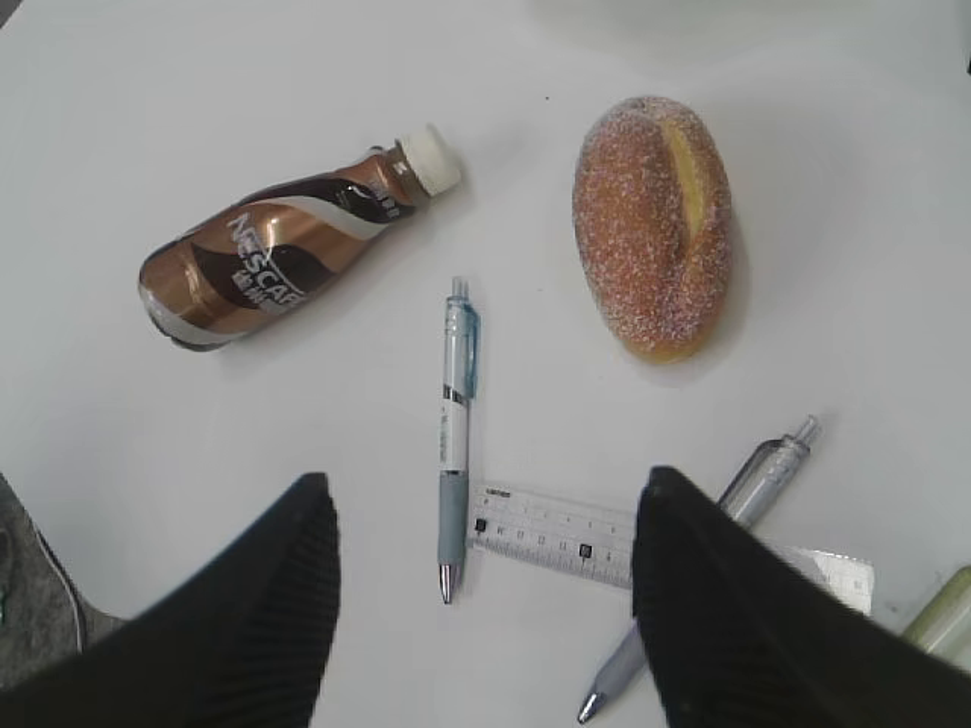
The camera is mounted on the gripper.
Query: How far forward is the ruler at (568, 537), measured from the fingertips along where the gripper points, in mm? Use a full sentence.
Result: The gripper's remaining advance to be level with the ruler at (568, 537) is 150 millimeters.
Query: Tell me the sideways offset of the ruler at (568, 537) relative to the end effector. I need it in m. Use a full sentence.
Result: Relative to the jaws, the side-to-side position of the ruler at (568, 537) is 0.039 meters to the right.
